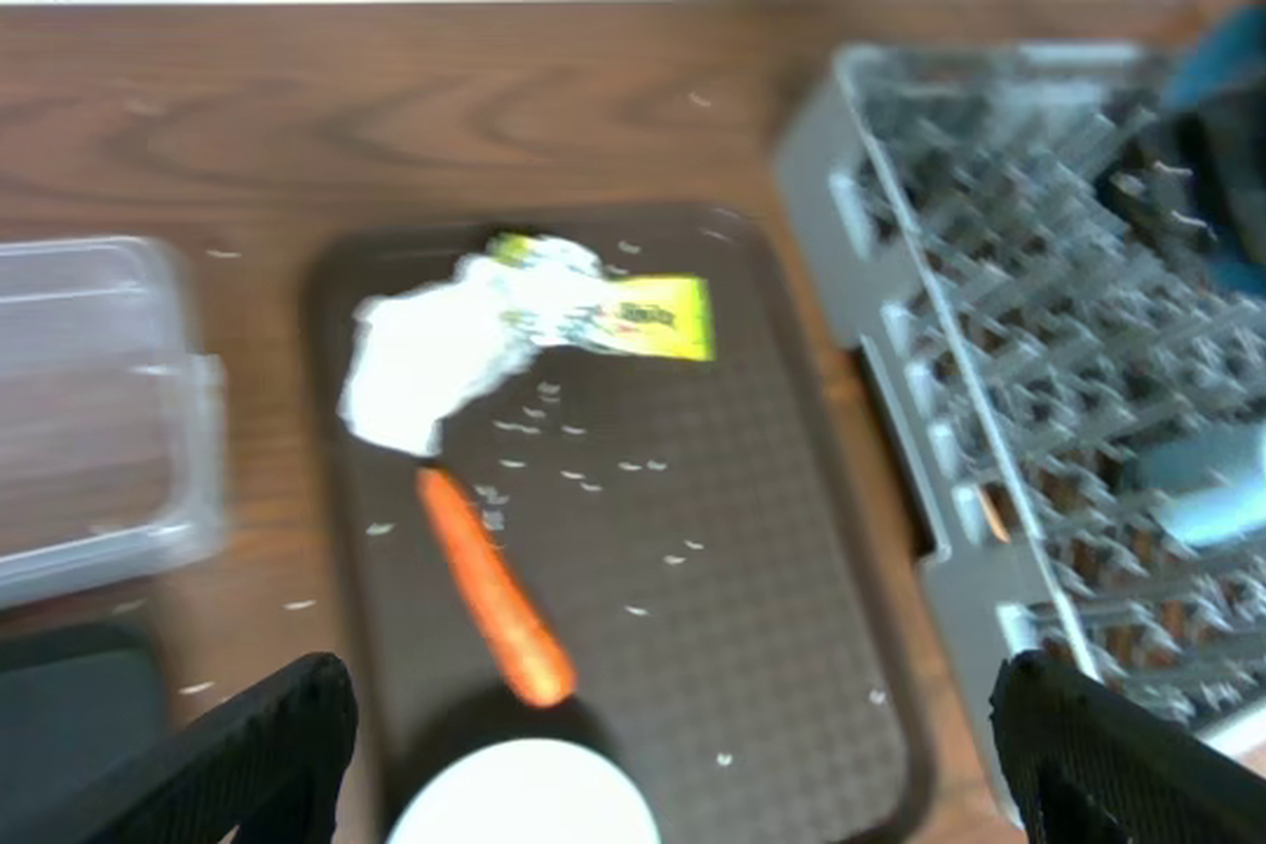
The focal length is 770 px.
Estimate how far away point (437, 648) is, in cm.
38.7
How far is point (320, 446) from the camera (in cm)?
40.2
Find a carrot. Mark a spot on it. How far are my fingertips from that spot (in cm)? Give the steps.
Where the fingertips would meet: pixel (671, 692), depth ≈ 9.5 cm
Carrot: pixel (528, 655), depth ≈ 37.5 cm
Ahead = object depth - fingertip depth = 37.5 - 9.5 = 28.0 cm
Right of the fingertips ≈ -7.3 cm
Down from the fingertips ≈ 8.1 cm
Total distance = sqrt(ahead^2 + right^2 + down^2) = sqrt(28.0^2 + (-7.3)^2 + 8.1^2) = 30.0 cm
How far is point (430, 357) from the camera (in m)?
0.420
